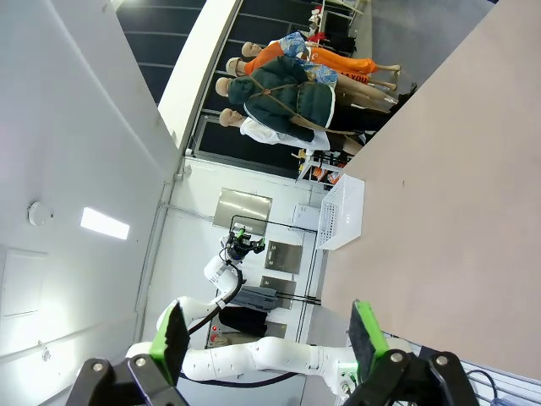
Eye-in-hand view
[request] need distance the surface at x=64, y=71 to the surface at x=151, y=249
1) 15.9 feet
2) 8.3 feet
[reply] 2
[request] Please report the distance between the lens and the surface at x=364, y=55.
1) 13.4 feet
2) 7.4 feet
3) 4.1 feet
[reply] 1
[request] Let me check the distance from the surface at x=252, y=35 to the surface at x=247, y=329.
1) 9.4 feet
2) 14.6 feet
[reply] 2
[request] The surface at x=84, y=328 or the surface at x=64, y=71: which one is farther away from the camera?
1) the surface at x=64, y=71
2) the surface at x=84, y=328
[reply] 2
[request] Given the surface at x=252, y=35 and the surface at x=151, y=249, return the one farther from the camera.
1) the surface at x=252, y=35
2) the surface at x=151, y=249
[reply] 1
